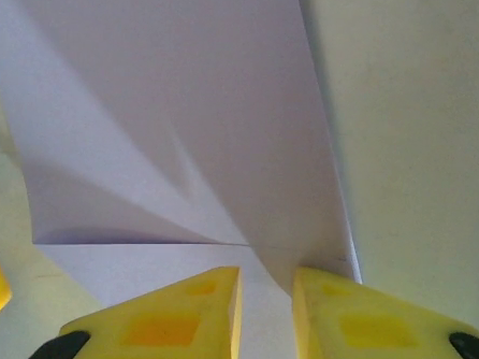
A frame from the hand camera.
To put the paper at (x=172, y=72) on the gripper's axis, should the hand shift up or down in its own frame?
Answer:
up
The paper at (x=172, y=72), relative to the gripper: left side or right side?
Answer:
left
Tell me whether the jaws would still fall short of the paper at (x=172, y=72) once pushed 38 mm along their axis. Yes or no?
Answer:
no
